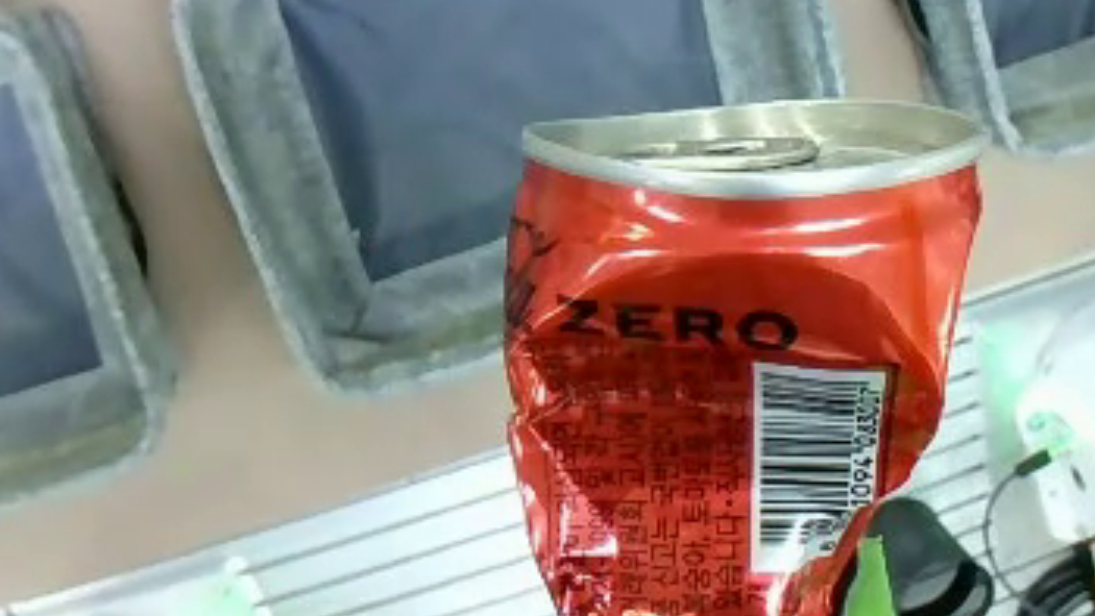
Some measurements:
Can I get the width of the white barcode label at (818, 417)? In centimeters, please. Number only.
1.3
What's the spatial distance between the white barcode label at (818, 417) and the dented red aluminium can at (733, 276)? In centimeters, please. Number only.
1.7
